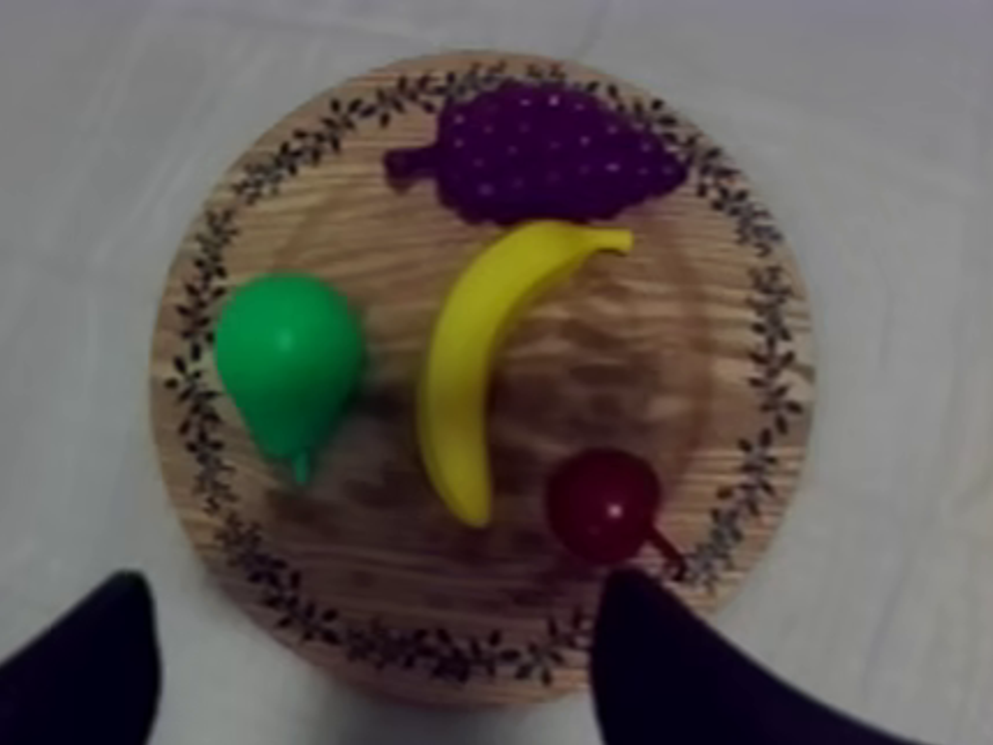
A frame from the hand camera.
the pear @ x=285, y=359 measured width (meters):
0.064
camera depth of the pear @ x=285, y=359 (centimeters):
36.2
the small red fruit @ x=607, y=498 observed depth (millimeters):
349
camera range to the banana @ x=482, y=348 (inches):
14.6
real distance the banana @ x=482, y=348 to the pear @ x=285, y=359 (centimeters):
8.1
